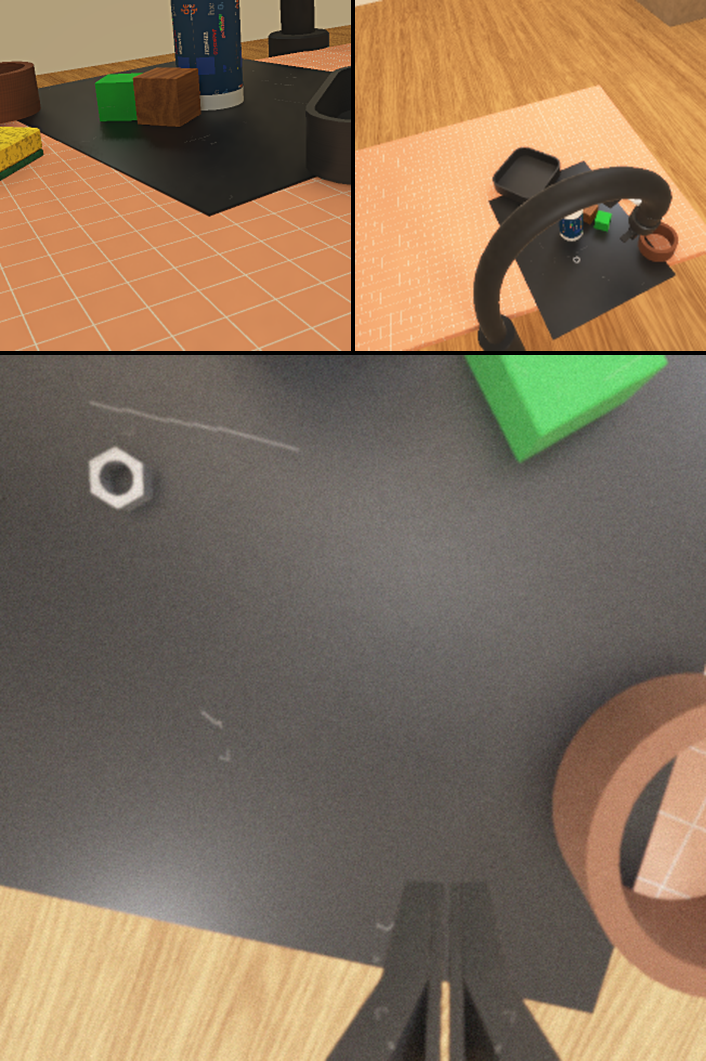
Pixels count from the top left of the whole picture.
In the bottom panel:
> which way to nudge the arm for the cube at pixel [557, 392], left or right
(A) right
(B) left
(A)
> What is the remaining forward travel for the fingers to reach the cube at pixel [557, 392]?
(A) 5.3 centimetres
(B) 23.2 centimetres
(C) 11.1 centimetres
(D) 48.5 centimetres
(C)
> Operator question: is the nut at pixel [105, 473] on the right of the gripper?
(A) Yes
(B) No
(B)
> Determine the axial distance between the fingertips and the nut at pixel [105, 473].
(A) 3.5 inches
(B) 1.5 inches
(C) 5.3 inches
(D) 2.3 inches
(C)
